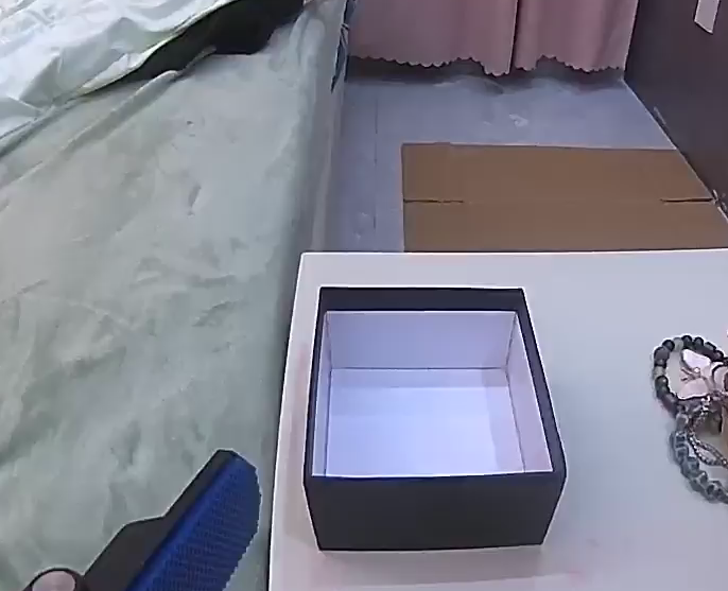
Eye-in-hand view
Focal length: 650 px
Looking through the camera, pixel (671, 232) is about 120.9 centimeters away.
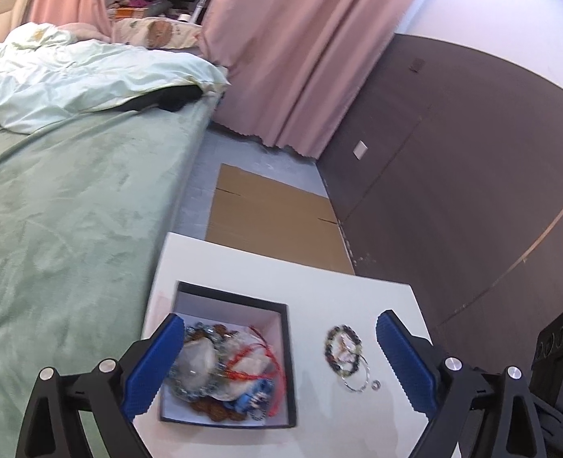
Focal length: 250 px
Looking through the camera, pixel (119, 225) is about 27.4 centimeters away.
